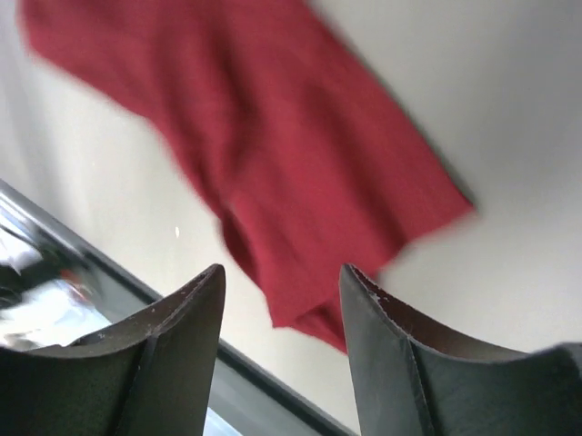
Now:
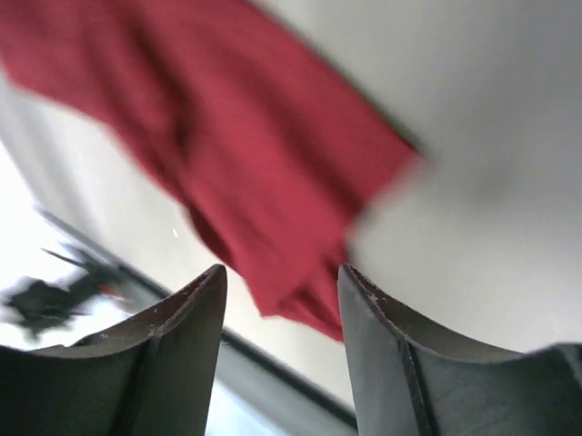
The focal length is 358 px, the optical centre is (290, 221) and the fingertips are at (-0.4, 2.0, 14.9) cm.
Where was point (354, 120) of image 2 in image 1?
[415, 164]
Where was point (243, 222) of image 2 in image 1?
[278, 238]
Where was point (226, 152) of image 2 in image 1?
[280, 171]
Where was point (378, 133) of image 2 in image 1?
[435, 181]
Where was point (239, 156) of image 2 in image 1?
[292, 178]
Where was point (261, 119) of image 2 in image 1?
[325, 148]
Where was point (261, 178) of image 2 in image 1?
[310, 201]
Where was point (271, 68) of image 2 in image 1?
[347, 105]
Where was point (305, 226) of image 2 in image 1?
[344, 252]
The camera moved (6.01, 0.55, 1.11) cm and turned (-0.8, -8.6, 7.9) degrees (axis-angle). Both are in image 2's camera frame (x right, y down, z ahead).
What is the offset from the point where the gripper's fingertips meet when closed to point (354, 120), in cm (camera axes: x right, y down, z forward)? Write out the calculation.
In image 1: (415, 164)
Lens distortion: small
With the camera's turn undone = (415, 164) rotated by (0.8, 8.6, -7.9) degrees = (469, 133)
Disparity in x = 469 - 354 = 115 px
Pixels from centre = 469 - 290 = 179 px
Depth = (focal length · move right - pixels from centre · move ahead) / disparity = (358 · 6.01 - 179 · 1.11) / 115 = (2151.58 - 198.69) / 115 = 1952.89 / 115 = 17.0 cm
Right of the camera = (x - centre x) · depth / focal length = (354 - 290) · 17.0 / 358 = 3.0 cm
Down from the camera = (y - centre y) · depth / focal length = (120 - 221) · 17.0 / 358 = -4.8 cm
From the fingertips = (right, down, depth) - fingertips = (3.0, -4.8, 17.0) - (-0.4, 2.0, 14.9) = (3.4, -6.8, 2.1) cm
Would closing now pinch that exact spot? no
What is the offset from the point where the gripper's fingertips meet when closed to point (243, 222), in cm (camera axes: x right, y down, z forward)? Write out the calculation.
In image 1: (278, 238)
Lens distortion: small
With the camera's turn undone = (278, 238) rotated by (0.8, 8.6, -7.9) degrees = (334, 231)
Disparity in x = 334 - 243 = 91 px
Pixels from centre = 334 - 290 = 44 px
Depth = (focal length · move right - pixels from centre · move ahead) / disparity = (358 · 6.01 - 44 · 1.11) / 91 = (2151.58 - 48.84) / 91 = 2102.74 / 91 = 23.1 cm
Right of the camera = (x - centre x) · depth / focal length = (243 - 290) · 23.1 / 358 = -3.0 cm
Down from the camera = (y - centre y) · depth / focal length = (222 - 221) · 23.1 / 358 = 0.1 cm
From the fingertips = (right, down, depth) - fingertips = (-3.0, 0.1, 23.1) - (-0.4, 2.0, 14.9) = (-2.6, -1.9, 8.2) cm
Would closing now pinch that exact spot? no
